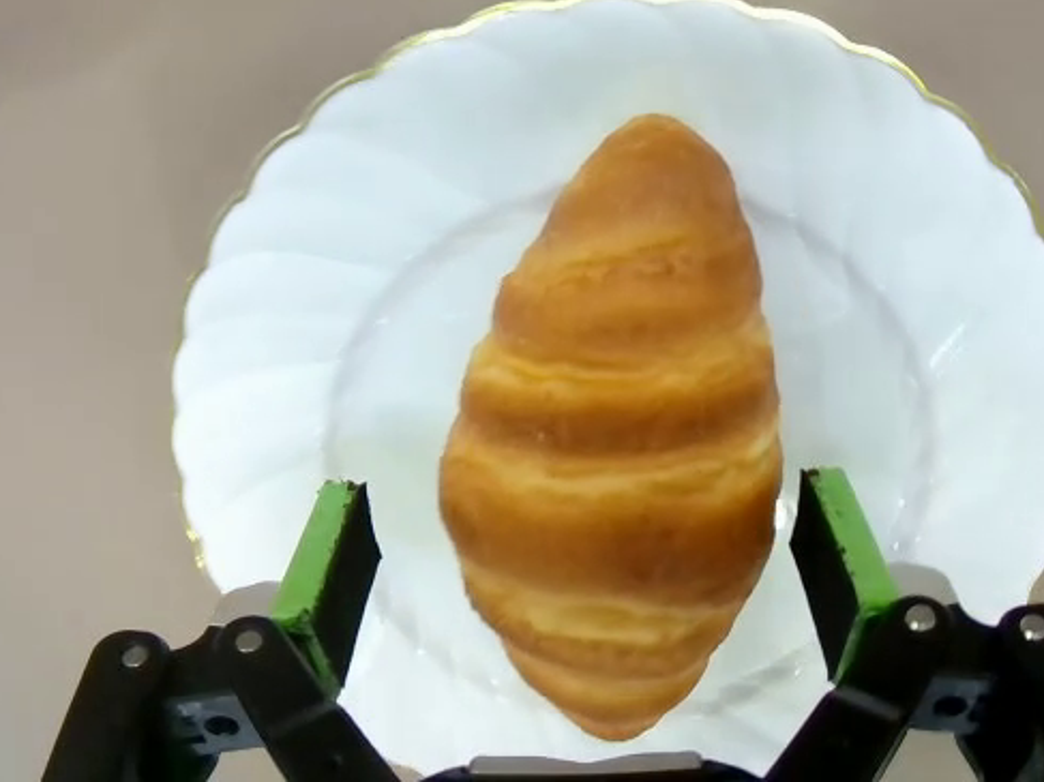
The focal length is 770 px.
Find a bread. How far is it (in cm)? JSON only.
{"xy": [612, 399], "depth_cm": 13.3}
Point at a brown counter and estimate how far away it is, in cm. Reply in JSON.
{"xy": [56, 76], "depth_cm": 17.2}
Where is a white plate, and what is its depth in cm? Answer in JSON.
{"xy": [292, 292], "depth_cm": 16.6}
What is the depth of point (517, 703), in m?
0.191
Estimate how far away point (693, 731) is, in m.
0.187
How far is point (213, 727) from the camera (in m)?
0.085
